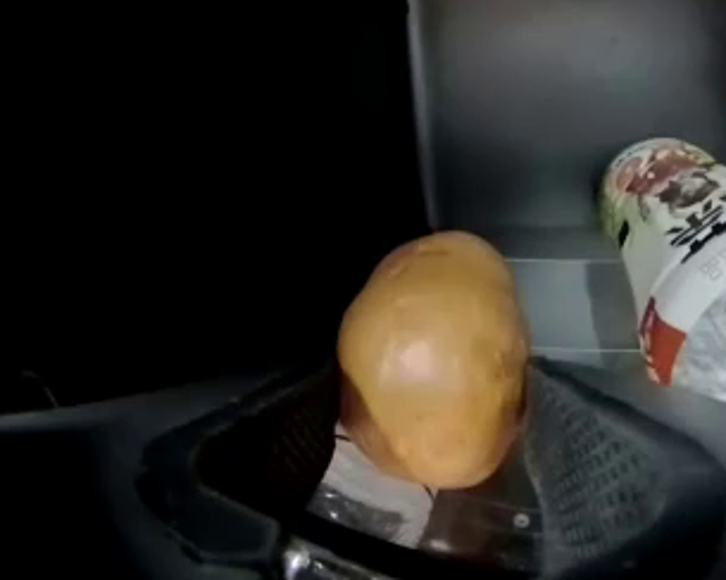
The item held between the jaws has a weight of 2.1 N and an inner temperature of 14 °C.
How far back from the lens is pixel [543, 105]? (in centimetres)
21.6 centimeters.
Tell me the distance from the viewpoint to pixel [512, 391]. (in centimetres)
10.2 centimeters.
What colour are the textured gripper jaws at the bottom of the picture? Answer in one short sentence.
The gripper jaws are black.
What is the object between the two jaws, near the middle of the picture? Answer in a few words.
A potato.
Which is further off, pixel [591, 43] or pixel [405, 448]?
Pixel [591, 43].
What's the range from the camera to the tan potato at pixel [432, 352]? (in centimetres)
9.8 centimeters.
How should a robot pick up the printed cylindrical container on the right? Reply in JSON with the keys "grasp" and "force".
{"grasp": "close the jaws around the sides of its body", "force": "gentle, so the sides are not crushed"}
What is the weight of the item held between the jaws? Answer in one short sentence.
It weighs 2.1 N.
